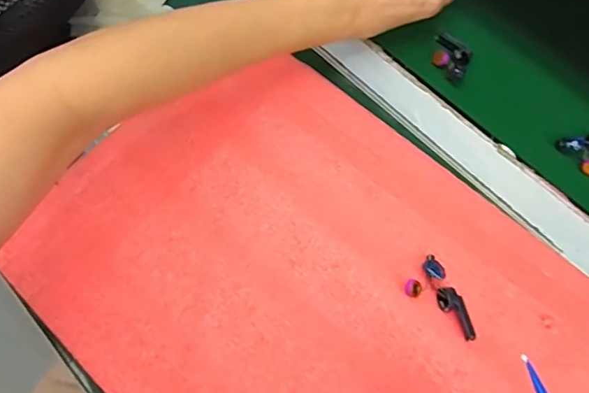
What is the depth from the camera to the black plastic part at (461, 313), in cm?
32.5
